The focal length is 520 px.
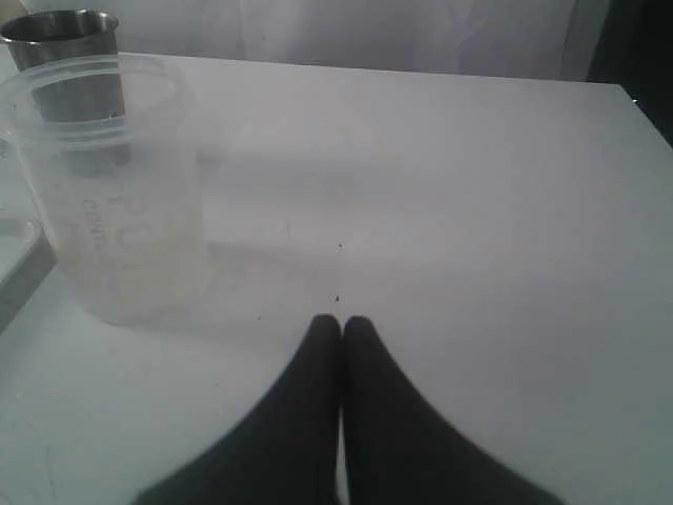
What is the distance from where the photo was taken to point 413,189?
46.0cm

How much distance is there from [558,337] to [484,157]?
0.770 feet

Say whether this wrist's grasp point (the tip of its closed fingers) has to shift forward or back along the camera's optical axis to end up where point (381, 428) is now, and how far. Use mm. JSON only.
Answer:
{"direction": "back", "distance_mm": 47}

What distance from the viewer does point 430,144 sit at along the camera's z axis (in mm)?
532

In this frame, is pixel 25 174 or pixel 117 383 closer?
pixel 25 174

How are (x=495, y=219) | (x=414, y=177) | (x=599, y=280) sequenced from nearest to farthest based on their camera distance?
1. (x=599, y=280)
2. (x=495, y=219)
3. (x=414, y=177)

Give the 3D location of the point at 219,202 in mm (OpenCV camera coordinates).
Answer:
(-98, -23, 437)

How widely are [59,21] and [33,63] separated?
0.291 feet

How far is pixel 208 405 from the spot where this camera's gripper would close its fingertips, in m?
0.18

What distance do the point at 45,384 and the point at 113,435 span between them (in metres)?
0.06

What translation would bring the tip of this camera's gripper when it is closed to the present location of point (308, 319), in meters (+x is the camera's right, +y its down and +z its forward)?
(-0.019, 0.023, 0.210)

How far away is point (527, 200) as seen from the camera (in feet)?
1.48

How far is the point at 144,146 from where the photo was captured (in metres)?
0.26

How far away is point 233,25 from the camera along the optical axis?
2.467ft

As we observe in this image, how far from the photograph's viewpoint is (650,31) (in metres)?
0.69

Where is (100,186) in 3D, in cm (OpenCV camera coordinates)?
(-11.4, -2.1, 25.4)

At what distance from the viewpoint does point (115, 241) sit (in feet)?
0.91

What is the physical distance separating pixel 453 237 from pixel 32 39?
39.2cm

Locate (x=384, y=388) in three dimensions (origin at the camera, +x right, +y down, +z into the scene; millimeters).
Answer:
(8, 26, 85)

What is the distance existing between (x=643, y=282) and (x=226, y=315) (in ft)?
0.95

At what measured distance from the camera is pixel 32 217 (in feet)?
1.36

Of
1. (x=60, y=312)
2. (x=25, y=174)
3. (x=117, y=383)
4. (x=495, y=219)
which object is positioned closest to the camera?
(x=25, y=174)

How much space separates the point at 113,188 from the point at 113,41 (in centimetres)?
23.7

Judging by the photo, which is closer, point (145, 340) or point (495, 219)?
point (145, 340)

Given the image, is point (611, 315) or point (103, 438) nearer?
point (103, 438)

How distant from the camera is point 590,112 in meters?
0.61

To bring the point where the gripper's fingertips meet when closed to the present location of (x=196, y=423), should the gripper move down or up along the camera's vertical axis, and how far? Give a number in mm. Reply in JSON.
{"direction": "down", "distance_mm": 66}
